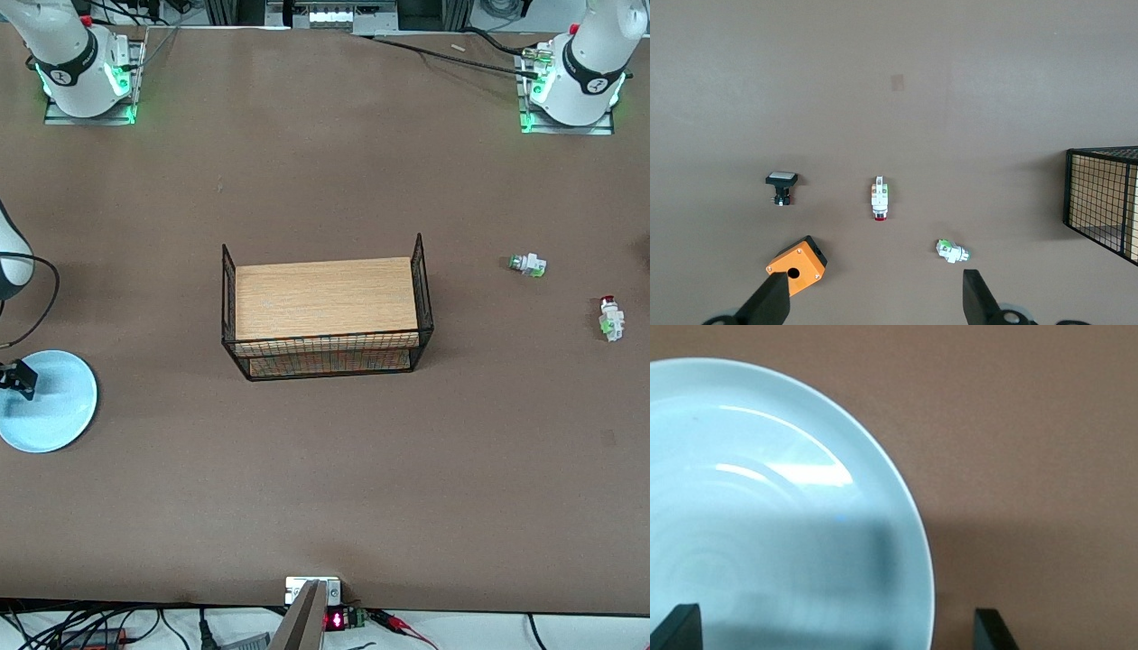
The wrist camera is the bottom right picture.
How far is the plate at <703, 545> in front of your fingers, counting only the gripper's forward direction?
3.1 cm

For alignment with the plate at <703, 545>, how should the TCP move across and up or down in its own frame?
Left: 5.9 cm and up: 1.7 cm

